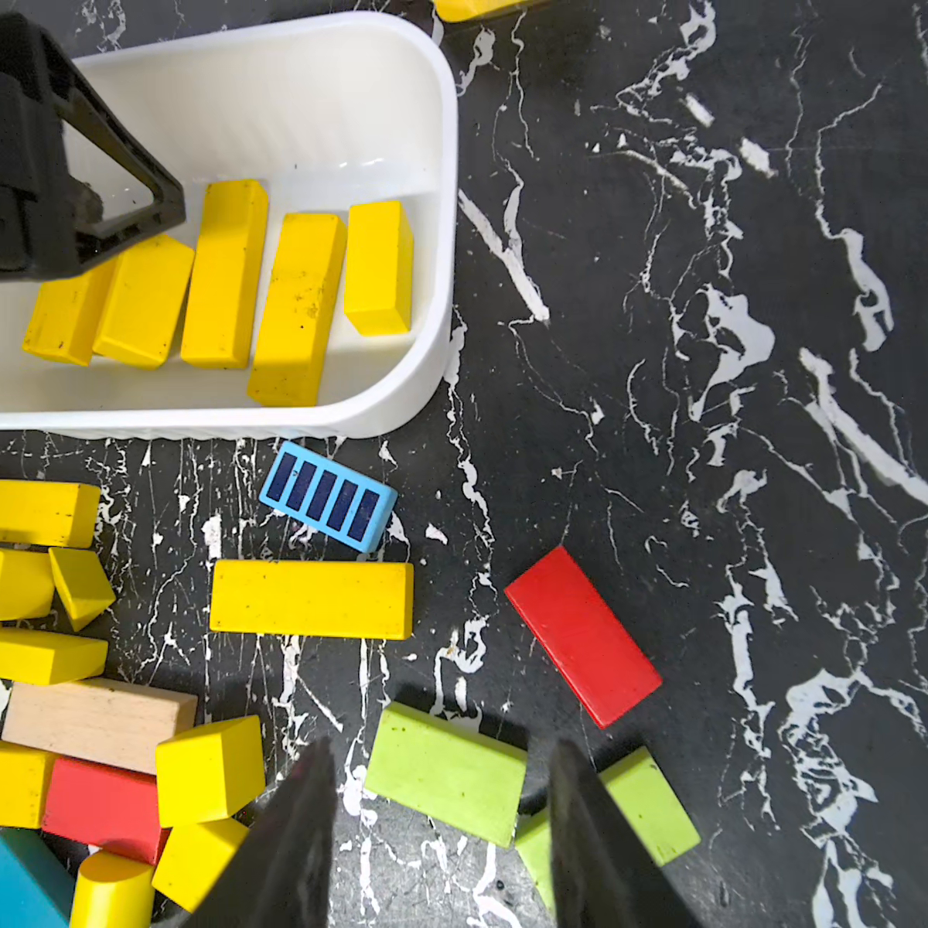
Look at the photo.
Query: Roughly how long would you say the green block at (446,771) is? Round it.
Result: Somewhere around 6 cm.
Query: Please tell me the depth of the yellow block at (312,237) as seen from the camera. Round it.
Result: I'd say 26 cm.
Query: Ignore everything else; how wide is the red block at (606,668)? Round it.
Result: Just about 3 cm.
Query: Does the green block at (446,771) or the white bin at (307,104) sit farther from the camera?
Result: It would be the white bin.
Query: depth of the red block at (606,668)
Round it.
Result: It's about 20 cm away.
